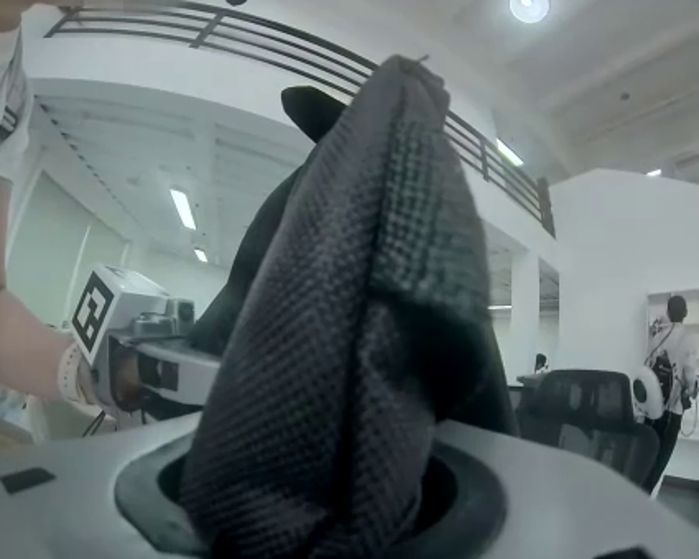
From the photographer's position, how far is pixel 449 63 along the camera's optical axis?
2.73 meters

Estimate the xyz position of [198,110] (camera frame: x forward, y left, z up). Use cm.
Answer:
(123.0, 94.5, 110.1)

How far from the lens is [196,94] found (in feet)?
3.67

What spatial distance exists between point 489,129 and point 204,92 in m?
3.60

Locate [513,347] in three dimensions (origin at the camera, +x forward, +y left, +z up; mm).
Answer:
(2436, -1780, -726)

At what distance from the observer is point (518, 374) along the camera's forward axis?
2.30 meters

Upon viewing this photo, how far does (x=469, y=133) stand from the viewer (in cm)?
258.7

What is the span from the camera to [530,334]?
2.35 metres

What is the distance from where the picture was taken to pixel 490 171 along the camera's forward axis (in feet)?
8.68

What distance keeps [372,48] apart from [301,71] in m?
1.12

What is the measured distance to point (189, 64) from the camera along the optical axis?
110.9 cm

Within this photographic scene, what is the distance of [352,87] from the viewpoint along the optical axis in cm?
186.4

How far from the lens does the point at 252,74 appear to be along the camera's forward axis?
1.30 meters

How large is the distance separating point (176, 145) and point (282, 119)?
1309 mm

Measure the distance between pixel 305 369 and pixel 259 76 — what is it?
1946 mm

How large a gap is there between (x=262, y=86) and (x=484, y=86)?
138.67 inches

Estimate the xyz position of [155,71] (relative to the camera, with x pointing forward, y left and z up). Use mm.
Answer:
(1009, 1198, 1357)
